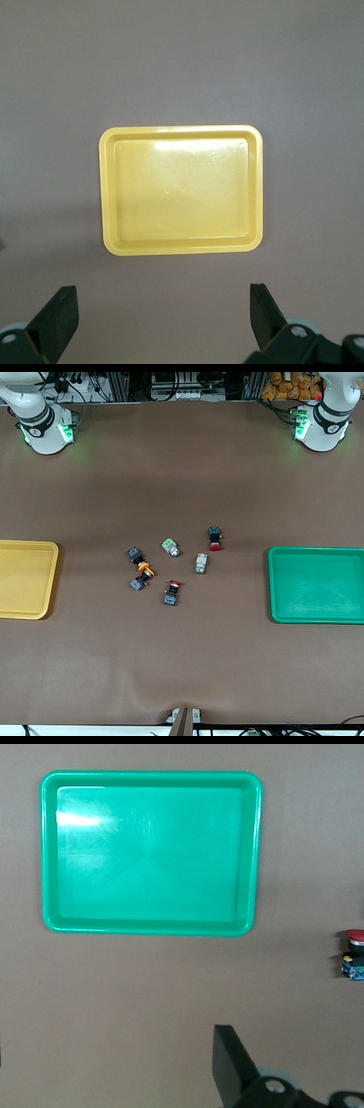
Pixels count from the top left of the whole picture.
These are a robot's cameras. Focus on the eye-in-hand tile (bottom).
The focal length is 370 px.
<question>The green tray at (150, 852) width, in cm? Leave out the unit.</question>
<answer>33.8</answer>
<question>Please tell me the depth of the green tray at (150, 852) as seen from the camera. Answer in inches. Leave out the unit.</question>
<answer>23.1</answer>
